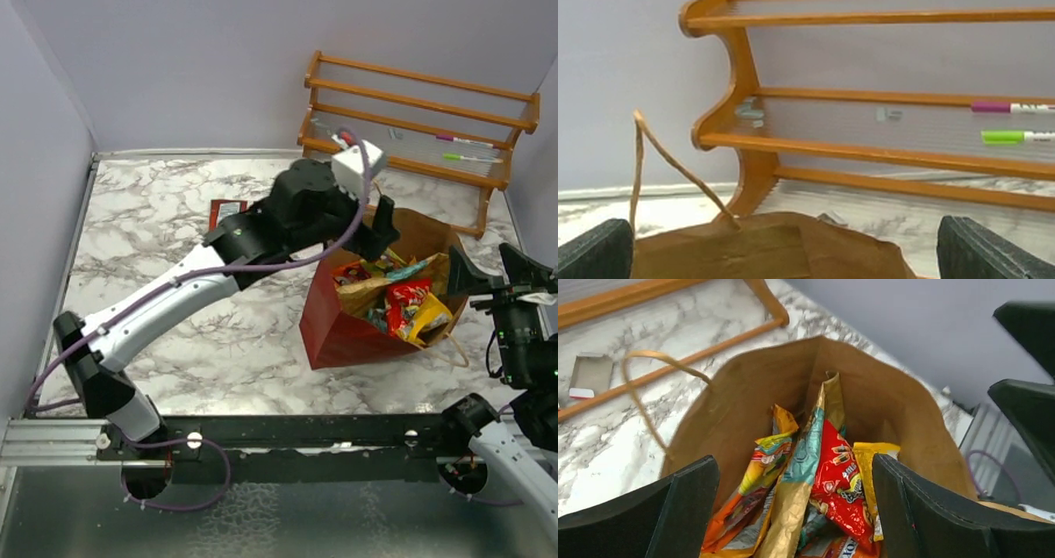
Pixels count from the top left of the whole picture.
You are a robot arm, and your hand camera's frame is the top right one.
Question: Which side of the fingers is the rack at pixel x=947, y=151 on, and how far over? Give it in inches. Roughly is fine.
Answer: right: 6 in

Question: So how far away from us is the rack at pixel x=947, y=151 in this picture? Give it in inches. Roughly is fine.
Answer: 22 in

